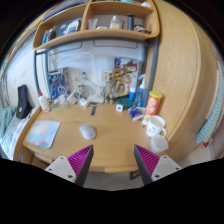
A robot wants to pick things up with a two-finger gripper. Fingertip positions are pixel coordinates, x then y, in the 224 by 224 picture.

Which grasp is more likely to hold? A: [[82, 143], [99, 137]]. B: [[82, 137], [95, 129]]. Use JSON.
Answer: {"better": "B", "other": "misses"}

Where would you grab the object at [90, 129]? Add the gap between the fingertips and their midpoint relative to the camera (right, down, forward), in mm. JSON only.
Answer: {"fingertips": [[80, 135], [94, 128]], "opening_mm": 88, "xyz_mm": [-134, 110, 457]}

